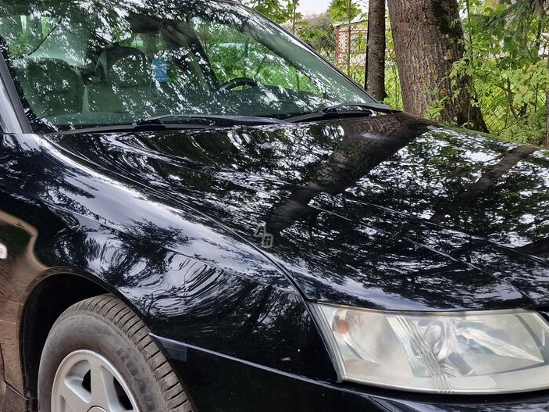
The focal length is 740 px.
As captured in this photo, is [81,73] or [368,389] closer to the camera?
[368,389]

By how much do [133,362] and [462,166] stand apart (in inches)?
47.5

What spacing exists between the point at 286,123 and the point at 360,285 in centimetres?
115

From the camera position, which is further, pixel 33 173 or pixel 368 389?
pixel 33 173

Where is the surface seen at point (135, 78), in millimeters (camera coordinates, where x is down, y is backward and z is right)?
(-448, -2611, -492)

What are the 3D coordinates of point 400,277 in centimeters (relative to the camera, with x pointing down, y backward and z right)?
(15, -158, 27)

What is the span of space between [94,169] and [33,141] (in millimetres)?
292

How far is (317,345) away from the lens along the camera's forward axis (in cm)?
153

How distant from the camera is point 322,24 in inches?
424

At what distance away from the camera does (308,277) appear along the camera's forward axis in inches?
62.2

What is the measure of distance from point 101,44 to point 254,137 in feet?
2.36

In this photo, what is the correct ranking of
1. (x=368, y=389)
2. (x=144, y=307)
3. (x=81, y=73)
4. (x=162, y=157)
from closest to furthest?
1. (x=368, y=389)
2. (x=144, y=307)
3. (x=162, y=157)
4. (x=81, y=73)

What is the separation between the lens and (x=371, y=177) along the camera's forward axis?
214cm

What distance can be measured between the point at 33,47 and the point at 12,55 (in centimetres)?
10

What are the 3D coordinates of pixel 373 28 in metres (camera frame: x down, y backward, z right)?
(-2.17, -9.13, 1.21)

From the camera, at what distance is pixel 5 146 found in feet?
7.30

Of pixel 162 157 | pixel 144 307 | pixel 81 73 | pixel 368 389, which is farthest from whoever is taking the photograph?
pixel 81 73

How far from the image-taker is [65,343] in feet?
6.59

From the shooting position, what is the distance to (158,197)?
1860 mm

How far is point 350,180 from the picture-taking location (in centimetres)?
209

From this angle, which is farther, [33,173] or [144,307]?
[33,173]

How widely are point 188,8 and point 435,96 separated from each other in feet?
12.3

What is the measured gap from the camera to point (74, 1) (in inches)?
111
